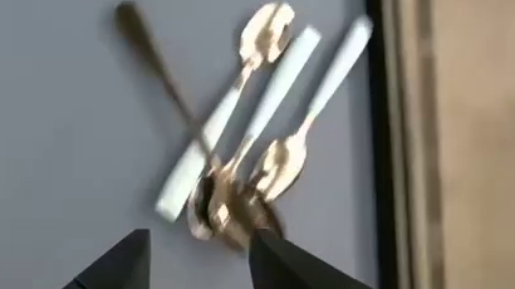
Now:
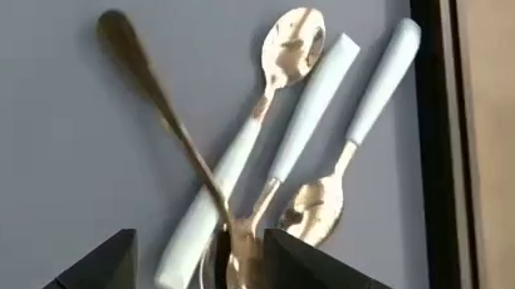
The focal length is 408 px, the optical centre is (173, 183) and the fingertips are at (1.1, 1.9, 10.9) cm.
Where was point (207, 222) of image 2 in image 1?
[197, 165]
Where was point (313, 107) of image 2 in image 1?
[282, 82]
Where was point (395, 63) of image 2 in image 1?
[349, 50]
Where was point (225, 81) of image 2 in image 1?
[213, 57]
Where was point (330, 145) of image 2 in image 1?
[295, 113]
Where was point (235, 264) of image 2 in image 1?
[217, 199]
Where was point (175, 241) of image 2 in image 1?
[171, 179]
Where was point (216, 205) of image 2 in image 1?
[204, 154]
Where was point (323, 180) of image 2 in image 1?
[288, 144]
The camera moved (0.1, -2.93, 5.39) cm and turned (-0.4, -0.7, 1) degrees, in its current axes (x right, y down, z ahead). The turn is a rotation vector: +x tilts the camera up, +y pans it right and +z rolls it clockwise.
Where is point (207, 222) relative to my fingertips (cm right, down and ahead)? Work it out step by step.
In image 1: (197, 165)
Lens distortion: small
With the camera's turn undone = (197, 165) rotated by (0.4, 0.7, -1) degrees = (202, 162)
Disparity in y = 162 − 222 = -60 px
Pixels from centre = 162 − 183 = -21 px
Depth = (focal length × move down − pixels from centre × move ahead) / disparity = (408 × (-2.93) − (-21) × 5.39) / (-60) = (-1195.44 − (-113.19)) / (-60) = -1082.25 / (-60) = 18.0 cm
Right of the camera = (x − centre x) × depth / focal length = (207 − 173) × 18.0 / 408 = 1.5 cm
Down from the camera = (y − centre y) × depth / focal length = (222 − 183) × 18.0 / 408 = 1.7 cm
From the fingertips = (right, down, depth) − fingertips = (1.5, 1.7, 18.0) − (1.1, 1.9, 10.9) = (0.4, -0.2, 7.1) cm
Is that point where the fingertips would close? no
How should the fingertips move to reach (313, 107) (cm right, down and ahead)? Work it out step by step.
In image 1: (282, 82)
Lens distortion: small
With the camera's turn undone = (282, 82) rotated by (0.4, 0.7, -1) degrees = (286, 77)
Disparity in y = 77 − 107 = -30 px
Pixels from centre = 77 − 183 = -106 px
Depth = (focal length × move down − pixels from centre × move ahead) / disparity = (408 × (-2.93) − (-106) × 5.39) / (-30) = (-1195.44 − (-571.34)) / (-30) = -624.1 / (-30) = 20.8 cm
Right of the camera = (x − centre x) × depth / focal length = (313 − 173) × 20.8 / 408 = 7.1 cm
Down from the camera = (y − centre y) × depth / focal length = (107 − 183) × 20.8 / 408 = -3.9 cm
From the fingertips = (right, down, depth) − fingertips = (7.1, -3.9, 20.8) − (1.1, 1.9, 10.9) = (6.0, -5.8, 9.9) cm
Is that point where the fingertips would close? no
